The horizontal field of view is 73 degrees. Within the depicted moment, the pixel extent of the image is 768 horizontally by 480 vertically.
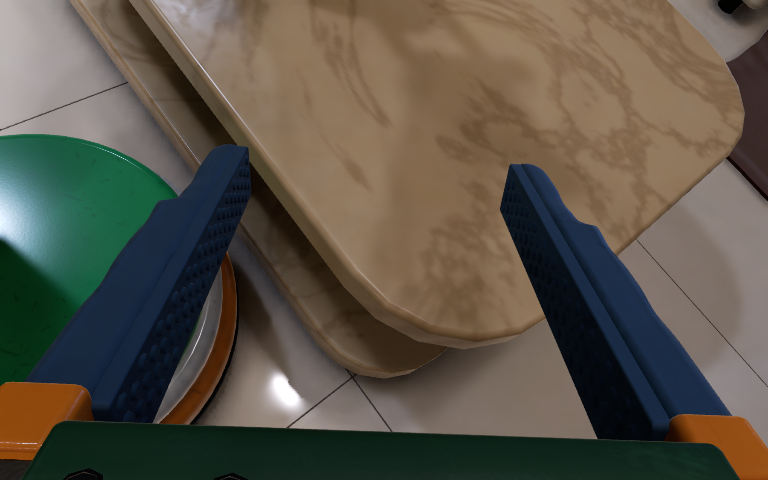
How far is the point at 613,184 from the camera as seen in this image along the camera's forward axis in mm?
577

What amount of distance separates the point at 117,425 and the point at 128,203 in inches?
22.88

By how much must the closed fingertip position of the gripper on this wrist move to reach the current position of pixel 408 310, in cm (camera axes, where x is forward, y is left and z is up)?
(29.0, -2.3, -8.1)

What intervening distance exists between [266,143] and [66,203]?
0.820 feet

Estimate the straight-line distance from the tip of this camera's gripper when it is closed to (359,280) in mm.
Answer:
299

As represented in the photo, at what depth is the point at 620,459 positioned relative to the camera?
0.204 feet

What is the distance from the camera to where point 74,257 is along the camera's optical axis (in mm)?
543

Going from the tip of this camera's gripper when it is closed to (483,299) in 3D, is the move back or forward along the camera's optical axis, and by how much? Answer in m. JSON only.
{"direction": "forward", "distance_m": 0.313}

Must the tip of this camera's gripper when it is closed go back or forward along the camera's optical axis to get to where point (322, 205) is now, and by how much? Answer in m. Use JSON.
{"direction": "forward", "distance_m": 0.309}

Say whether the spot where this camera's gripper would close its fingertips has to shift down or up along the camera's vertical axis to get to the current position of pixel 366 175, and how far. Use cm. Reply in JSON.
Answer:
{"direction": "up", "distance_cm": 4.2}

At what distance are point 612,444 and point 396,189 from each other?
0.446 meters

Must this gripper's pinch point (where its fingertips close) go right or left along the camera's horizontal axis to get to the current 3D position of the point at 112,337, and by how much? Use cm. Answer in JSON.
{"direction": "left", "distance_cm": 4.3}

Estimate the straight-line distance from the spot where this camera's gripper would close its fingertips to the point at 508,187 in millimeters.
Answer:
41

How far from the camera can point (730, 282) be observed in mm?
1021

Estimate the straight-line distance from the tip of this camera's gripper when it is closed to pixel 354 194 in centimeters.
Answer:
32.4

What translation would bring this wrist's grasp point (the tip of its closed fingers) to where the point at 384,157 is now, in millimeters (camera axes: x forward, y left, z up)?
(348, -2, 62)

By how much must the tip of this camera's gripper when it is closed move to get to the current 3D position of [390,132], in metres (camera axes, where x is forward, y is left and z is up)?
(0.362, -0.008, 0.089)

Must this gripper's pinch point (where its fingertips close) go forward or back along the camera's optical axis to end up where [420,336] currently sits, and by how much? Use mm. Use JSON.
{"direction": "forward", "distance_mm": 306}

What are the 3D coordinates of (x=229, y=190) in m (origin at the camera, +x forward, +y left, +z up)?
(0.139, 0.041, 0.013)

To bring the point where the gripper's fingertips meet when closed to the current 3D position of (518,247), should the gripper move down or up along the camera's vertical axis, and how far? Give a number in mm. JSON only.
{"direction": "down", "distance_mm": 22}
